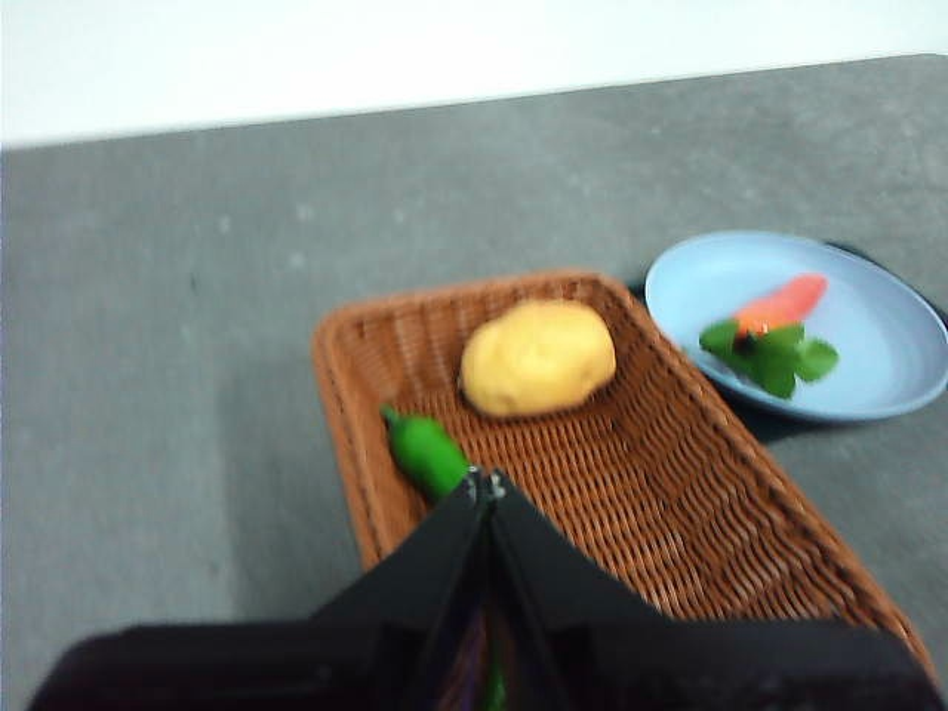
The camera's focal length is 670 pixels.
Express, in the camera's frame, the shift needed to bring the yellow-brown potato at x=538, y=359 to the location of the carrot at x=785, y=307: left/right, up/down, forward/back. (in cm)

17.8 cm right, then 3.5 cm up, then 10.1 cm forward

In screen terms, is the yellow-brown potato at x=538, y=359 up or down from the wicker basket at x=649, y=474?

up

Is the width of the yellow-brown potato at x=538, y=359 over 10 cm? Return a boolean.

false

To be horizontally centred in the wrist-camera photo, does the wicker basket at x=649, y=474 need to move right or left?

left

